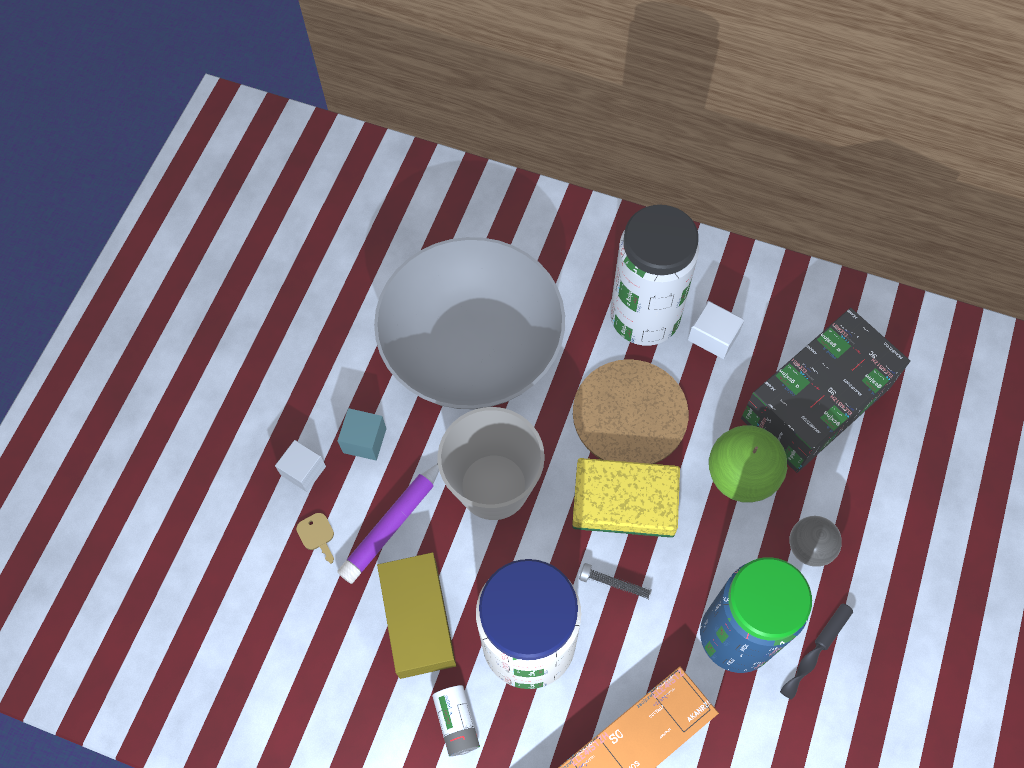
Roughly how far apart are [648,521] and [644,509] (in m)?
0.01

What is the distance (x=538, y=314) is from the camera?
1039 mm

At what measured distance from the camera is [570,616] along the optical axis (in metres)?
0.81

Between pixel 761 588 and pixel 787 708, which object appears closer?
pixel 761 588

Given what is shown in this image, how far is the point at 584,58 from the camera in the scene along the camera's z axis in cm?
126.9

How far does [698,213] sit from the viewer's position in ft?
4.80

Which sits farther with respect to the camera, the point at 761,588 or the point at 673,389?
the point at 673,389

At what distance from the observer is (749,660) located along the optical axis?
0.87 m

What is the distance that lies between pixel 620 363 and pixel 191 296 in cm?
41.5

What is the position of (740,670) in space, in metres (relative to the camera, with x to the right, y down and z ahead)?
(0.186, 0.233, 0.912)

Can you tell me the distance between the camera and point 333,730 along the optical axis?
916 millimetres

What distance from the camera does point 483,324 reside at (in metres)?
1.05

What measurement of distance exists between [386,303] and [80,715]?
0.43 metres

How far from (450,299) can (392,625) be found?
316 millimetres

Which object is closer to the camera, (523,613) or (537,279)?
(523,613)

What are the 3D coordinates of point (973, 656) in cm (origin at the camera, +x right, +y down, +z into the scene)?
(38.3, 22.6, 93.1)

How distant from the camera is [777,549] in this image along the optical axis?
3.181 feet
